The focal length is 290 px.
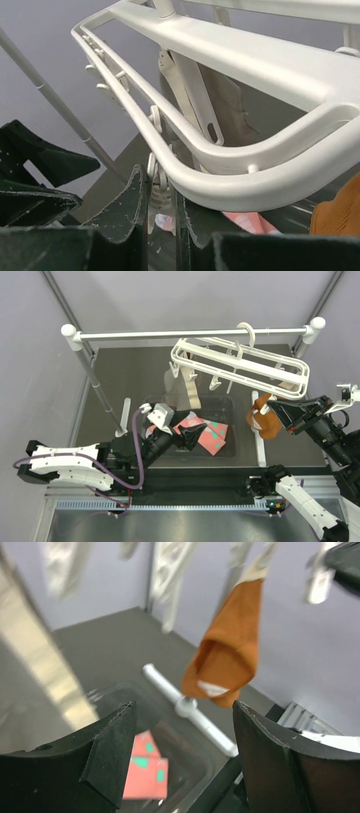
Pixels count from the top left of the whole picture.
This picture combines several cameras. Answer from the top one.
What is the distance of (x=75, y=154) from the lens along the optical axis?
0.339 metres

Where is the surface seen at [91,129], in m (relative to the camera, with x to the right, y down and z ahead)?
(-0.311, -0.021, 1.002)

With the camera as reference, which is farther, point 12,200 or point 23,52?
point 23,52

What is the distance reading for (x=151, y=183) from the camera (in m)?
0.119

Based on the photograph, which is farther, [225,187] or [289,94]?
[289,94]

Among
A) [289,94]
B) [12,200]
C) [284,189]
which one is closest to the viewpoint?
[284,189]

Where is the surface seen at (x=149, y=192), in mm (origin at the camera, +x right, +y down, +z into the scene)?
(-12, 21, 109)

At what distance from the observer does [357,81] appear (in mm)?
103

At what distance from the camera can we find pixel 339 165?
0.274ft

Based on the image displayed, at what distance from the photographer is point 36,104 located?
2.798ft

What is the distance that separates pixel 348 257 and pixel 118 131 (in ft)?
3.534

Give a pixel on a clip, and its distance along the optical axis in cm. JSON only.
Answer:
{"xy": [162, 180], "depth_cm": 12.0}

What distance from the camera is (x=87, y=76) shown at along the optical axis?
95.7 cm

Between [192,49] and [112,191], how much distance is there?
0.773m

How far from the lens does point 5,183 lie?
271 mm

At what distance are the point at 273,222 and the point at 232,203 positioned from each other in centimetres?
55.8

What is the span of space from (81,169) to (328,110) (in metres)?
0.304

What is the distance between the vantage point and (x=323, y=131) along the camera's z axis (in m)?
0.096

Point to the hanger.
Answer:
[255,62]
